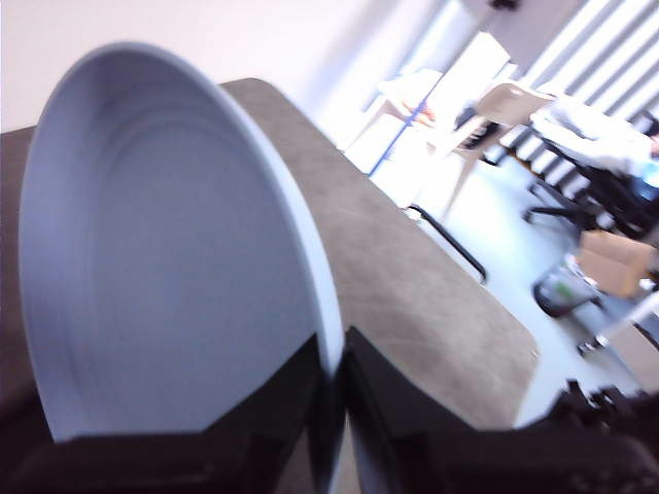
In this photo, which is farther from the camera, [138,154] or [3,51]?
[3,51]

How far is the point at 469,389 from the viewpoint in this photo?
0.722m

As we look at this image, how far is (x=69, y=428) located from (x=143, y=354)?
0.051m

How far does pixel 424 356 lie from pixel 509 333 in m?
0.215

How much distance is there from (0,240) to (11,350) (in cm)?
14.1

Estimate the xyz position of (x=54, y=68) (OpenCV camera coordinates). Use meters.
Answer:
(-0.378, -0.240, 0.627)

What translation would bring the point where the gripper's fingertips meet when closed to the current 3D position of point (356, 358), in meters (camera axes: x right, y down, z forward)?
(0.005, -0.001, -0.025)

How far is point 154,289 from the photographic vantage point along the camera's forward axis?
192mm

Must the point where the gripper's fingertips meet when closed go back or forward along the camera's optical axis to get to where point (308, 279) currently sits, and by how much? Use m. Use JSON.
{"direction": "back", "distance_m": 0.023}

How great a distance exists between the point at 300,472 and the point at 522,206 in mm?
3088

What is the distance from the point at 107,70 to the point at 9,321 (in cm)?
44.0

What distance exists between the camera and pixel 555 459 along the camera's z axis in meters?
0.053

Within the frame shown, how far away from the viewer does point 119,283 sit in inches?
8.03

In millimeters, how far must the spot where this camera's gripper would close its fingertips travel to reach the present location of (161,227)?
93

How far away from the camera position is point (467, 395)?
28.08 inches

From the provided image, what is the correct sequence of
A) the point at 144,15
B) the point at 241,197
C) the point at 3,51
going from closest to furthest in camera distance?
the point at 241,197
the point at 3,51
the point at 144,15

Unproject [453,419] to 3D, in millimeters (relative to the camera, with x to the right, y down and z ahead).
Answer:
(21, 30, 83)

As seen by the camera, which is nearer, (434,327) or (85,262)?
(85,262)

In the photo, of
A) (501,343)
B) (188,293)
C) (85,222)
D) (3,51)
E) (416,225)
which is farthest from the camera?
(416,225)

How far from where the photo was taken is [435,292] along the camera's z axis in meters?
0.825

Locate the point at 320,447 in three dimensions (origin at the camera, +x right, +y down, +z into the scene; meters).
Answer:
(-0.004, 0.044, 0.104)

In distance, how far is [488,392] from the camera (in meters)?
0.737

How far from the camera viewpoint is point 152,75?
16.0cm

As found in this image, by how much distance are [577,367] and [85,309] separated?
2.383 m

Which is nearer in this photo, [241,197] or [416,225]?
[241,197]

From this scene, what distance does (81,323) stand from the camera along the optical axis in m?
0.215

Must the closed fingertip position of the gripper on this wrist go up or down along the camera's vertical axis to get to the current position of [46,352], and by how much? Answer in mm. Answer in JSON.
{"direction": "down", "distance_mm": 21}
